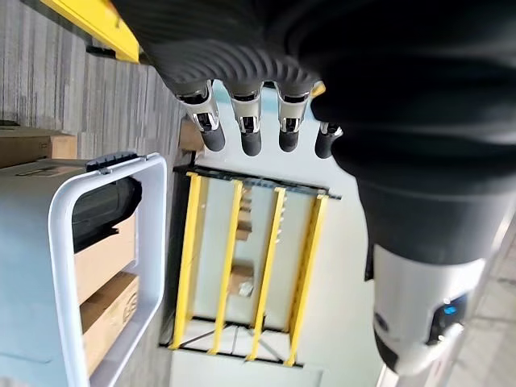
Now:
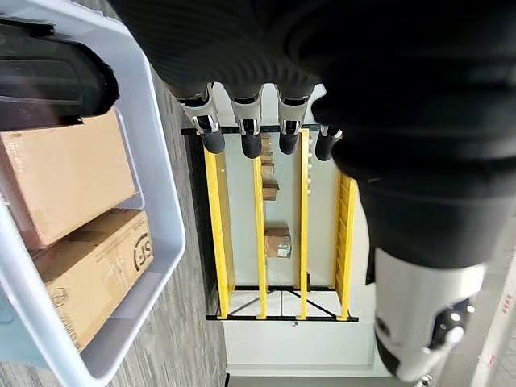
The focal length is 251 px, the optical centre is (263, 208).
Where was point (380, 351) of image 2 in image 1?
on the gripper
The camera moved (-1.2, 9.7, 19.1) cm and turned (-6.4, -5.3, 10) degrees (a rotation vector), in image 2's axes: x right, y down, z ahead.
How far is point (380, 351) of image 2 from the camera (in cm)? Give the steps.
Same point in image 1: it moves with the camera, so can't triangulate
Depth by eye ≈ 7.8 cm
